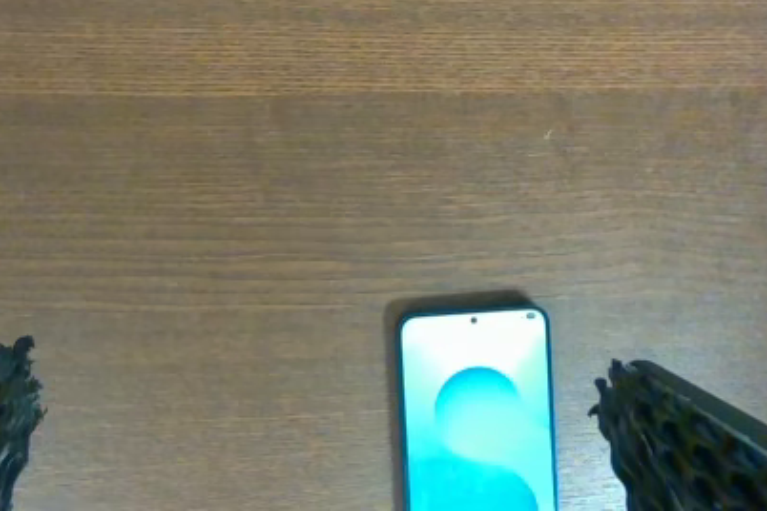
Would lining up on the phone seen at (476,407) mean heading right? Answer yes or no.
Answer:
Yes.
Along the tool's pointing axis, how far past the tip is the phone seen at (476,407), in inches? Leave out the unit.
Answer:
5.8
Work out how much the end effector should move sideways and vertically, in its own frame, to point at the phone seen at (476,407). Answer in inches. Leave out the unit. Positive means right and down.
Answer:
[2.8, 6.4]
